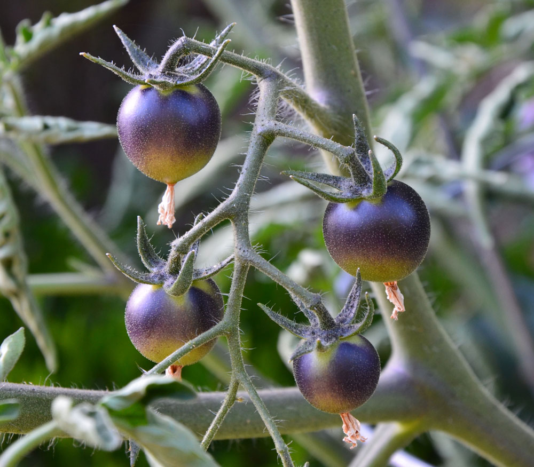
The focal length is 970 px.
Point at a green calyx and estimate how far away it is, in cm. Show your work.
Pixel: (168, 63)
Endpoints: (79, 54), (219, 58)
Size in pixels = sqrt((219 - 79)^2 + (58 - 54)^2) = 140 px
True size ≈ 2.1 cm
Depth = focal length * true size / size in pixels = 970 * 2.1 / 140 = 14.6 cm
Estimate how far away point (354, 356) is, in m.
0.150
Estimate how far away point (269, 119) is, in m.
0.151
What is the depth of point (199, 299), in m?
0.154
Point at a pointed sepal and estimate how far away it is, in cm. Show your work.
Pixel: (321, 191)
Endpoints: (281, 172), (359, 198)
Size in pixels = sqrt((359 - 281)^2 + (198 - 172)^2) = 82 px
True size ≈ 1.2 cm
Depth = focal length * true size / size in pixels = 970 * 1.2 / 82 = 14.2 cm
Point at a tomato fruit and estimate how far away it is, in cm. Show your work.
Pixel: (379, 234)
Endpoints: (327, 246), (429, 222)
Size in pixels = sqrt((429 - 327)^2 + (246 - 222)^2) = 105 px
True size ≈ 1.6 cm
Depth = focal length * true size / size in pixels = 970 * 1.6 / 105 = 14.8 cm
